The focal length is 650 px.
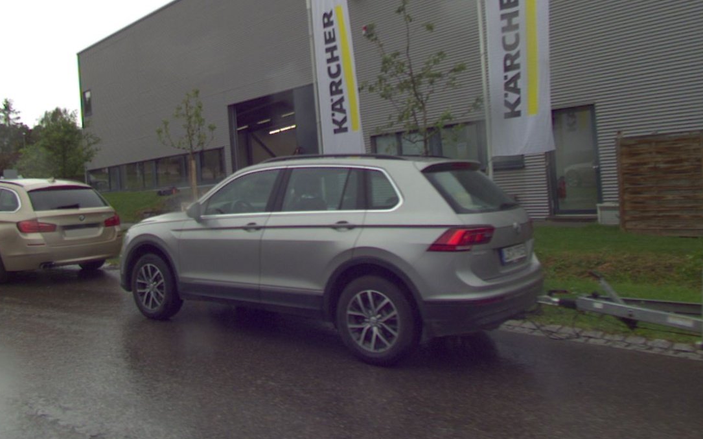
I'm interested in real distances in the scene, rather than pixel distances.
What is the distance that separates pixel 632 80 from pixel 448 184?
1160cm

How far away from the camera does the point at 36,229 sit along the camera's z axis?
27.3 ft

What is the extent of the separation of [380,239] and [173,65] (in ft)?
82.8

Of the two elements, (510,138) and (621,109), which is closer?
(510,138)

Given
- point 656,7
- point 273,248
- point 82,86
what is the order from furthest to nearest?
point 82,86, point 656,7, point 273,248

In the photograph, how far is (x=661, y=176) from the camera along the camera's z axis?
12449mm

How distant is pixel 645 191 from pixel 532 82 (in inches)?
120

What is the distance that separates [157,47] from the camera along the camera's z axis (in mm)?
28518

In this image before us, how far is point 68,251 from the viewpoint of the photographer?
27.9 ft

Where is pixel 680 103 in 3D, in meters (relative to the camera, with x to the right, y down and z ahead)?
(6.68, -2.36, 14.35)

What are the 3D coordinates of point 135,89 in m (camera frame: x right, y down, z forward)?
(-10.65, -6.25, 30.51)

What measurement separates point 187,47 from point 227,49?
10.3 ft

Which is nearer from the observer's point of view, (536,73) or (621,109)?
(536,73)

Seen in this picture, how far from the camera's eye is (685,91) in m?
14.3

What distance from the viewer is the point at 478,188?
4812 millimetres

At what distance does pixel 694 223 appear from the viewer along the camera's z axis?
12167mm

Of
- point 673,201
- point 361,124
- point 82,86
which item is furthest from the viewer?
point 82,86

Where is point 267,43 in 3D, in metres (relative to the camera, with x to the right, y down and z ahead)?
(-3.11, -6.32, 23.29)

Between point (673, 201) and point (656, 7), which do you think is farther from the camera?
point (656, 7)

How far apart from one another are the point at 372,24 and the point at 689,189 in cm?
699

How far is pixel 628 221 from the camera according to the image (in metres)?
12.8

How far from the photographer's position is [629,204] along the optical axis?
42.2 ft

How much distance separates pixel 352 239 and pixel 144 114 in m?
27.3
